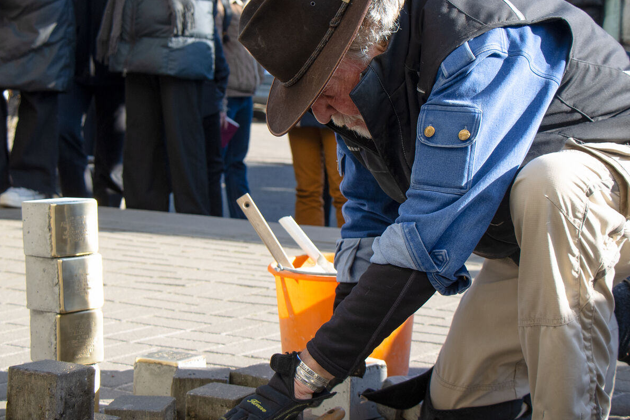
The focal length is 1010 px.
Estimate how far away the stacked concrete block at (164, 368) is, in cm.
281.1
